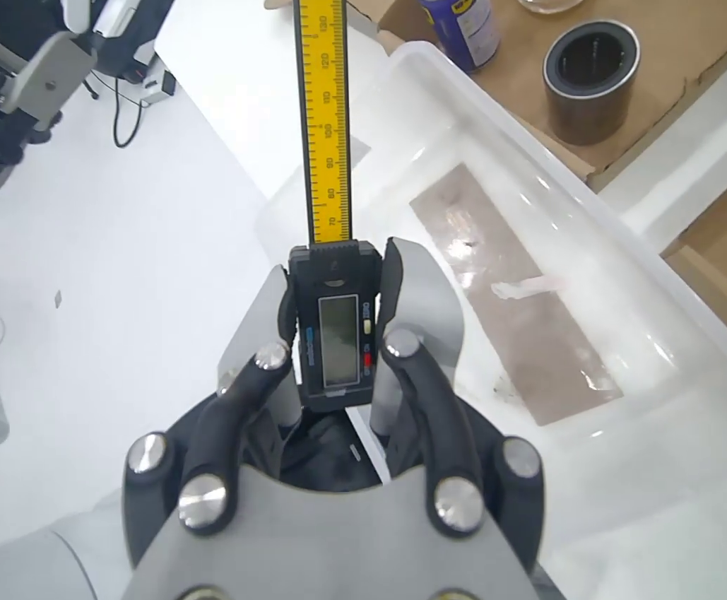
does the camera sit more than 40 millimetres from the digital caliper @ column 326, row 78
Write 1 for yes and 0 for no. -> 1
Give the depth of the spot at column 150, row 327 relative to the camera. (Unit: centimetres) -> 183.7
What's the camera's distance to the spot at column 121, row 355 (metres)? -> 1.977
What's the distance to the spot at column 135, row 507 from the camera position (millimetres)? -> 62
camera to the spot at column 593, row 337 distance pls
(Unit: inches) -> 9.8
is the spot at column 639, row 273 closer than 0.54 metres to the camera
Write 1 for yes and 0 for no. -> 1
